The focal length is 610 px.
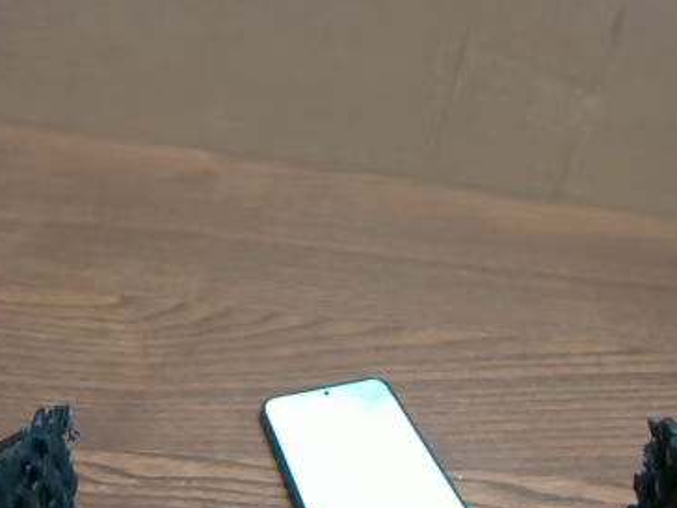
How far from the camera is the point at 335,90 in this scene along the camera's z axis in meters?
0.59

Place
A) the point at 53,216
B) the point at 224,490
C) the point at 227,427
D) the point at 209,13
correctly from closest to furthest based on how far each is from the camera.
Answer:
the point at 224,490, the point at 227,427, the point at 53,216, the point at 209,13

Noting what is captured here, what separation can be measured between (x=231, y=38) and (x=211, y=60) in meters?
0.03

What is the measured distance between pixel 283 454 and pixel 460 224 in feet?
1.07

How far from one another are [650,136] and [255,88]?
16.41 inches

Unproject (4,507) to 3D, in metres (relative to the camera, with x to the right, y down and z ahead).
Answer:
(-0.044, 0.033, 0.082)

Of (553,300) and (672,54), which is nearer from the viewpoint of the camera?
(553,300)

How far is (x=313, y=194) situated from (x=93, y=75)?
0.23 meters

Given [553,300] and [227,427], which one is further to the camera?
[553,300]

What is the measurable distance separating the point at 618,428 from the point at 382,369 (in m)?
0.15

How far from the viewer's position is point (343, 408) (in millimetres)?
326

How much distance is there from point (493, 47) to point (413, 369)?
35.3 cm

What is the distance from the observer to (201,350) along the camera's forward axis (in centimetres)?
36.2

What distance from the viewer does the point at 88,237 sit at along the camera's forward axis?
17.47 inches

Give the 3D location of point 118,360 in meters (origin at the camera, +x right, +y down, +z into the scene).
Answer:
(-0.123, 0.059, 0.344)

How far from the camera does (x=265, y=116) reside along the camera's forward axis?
0.60 meters

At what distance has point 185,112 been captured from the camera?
1.949 feet

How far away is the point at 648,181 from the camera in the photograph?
2.149 feet

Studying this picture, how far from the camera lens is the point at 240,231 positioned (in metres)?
0.49

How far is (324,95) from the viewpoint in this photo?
59.2 centimetres

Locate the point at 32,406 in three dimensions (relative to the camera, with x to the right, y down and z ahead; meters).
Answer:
(-0.152, 0.076, 0.307)

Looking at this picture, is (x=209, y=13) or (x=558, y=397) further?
(x=209, y=13)

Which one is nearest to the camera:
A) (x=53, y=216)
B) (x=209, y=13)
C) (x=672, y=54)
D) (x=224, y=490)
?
(x=224, y=490)
